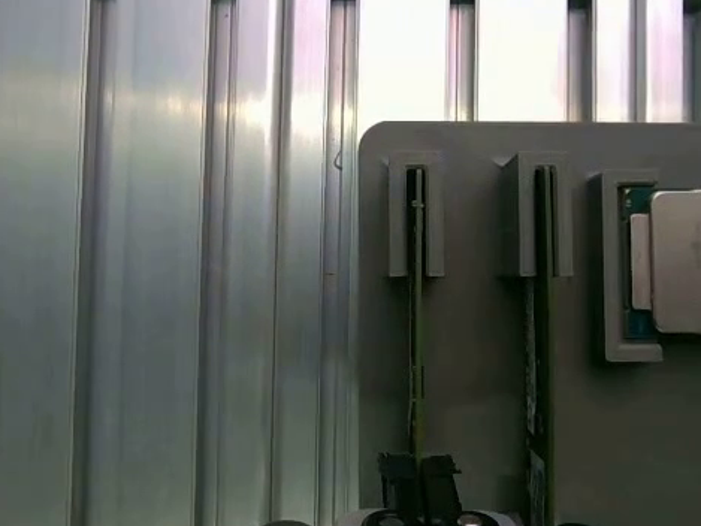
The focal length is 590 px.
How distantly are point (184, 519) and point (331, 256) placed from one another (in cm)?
9.6

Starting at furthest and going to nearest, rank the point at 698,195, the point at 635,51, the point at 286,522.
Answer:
the point at 635,51
the point at 698,195
the point at 286,522

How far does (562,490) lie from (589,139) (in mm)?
111

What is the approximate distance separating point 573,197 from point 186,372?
0.445 ft

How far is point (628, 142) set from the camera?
0.599ft

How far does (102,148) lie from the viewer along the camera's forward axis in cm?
19.7

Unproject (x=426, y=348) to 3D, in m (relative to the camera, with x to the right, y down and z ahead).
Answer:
(0.024, 0.027, 0.182)

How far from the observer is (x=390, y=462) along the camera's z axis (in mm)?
144

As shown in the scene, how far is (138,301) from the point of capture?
195 mm

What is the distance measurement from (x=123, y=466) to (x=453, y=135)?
150 millimetres

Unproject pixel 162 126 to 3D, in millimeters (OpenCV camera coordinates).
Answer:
(-61, -45, 196)

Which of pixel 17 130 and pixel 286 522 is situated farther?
pixel 17 130

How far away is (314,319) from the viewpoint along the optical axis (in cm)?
19.3

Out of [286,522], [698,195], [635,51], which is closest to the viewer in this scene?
[286,522]

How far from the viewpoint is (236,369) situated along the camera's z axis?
193 mm

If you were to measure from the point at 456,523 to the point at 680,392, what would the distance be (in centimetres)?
11.1

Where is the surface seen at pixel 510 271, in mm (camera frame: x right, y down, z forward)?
(47, 2, 170)

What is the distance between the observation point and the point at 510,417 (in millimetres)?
180

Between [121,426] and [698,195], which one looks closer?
[698,195]

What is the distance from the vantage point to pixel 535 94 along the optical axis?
0.190 m

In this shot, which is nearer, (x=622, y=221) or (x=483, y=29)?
(x=622, y=221)

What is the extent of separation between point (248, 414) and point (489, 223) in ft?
0.323

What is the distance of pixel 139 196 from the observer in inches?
7.69
